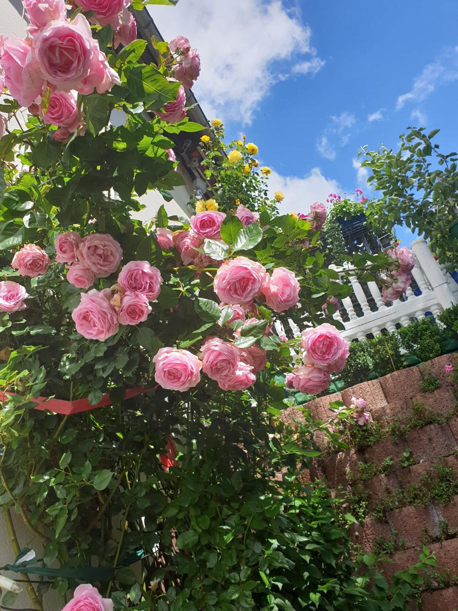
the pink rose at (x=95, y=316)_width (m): 0.087
